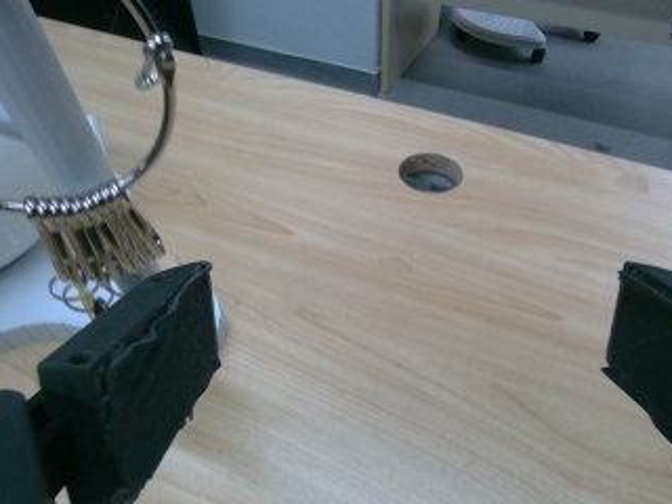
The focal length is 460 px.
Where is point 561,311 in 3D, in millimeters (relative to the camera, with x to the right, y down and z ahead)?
(133, 35, 258)

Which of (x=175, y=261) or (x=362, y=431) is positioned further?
(x=175, y=261)

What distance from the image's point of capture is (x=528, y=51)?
5.806 ft

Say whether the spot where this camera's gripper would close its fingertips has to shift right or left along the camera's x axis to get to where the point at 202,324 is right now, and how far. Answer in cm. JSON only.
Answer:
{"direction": "left", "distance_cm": 4.3}

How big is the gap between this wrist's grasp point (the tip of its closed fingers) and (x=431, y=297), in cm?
16.3

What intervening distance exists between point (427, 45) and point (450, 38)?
0.122 meters

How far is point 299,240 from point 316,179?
0.064 metres

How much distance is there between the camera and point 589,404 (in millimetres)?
220

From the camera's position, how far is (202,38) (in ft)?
5.968

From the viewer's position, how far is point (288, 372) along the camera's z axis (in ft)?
0.790

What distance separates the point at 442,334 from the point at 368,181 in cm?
14.0

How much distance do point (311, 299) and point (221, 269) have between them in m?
0.062

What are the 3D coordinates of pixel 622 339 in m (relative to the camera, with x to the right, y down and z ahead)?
(0.056, 0.017, 0.085)

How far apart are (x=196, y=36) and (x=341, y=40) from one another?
59.2 cm

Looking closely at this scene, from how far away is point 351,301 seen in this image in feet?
0.883

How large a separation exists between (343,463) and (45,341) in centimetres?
17.6

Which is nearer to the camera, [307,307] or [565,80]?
[307,307]

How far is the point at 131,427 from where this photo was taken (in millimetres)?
67

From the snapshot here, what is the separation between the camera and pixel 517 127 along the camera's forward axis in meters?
1.439

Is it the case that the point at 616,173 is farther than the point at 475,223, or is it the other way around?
the point at 616,173

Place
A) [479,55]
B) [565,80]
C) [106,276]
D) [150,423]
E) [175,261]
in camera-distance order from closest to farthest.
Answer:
[150,423], [106,276], [175,261], [565,80], [479,55]

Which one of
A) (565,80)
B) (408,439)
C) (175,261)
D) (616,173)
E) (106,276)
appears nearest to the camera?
(106,276)

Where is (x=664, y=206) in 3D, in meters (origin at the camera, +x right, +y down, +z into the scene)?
(0.242, -0.033, 0.315)

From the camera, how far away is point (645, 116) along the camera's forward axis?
4.814 ft

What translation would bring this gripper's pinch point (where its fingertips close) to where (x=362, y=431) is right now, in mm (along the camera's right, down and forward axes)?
(-5, 79, 107)

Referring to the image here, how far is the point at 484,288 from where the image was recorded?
271 mm

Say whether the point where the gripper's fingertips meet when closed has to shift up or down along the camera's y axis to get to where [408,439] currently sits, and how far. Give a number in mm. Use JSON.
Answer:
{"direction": "down", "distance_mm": 82}
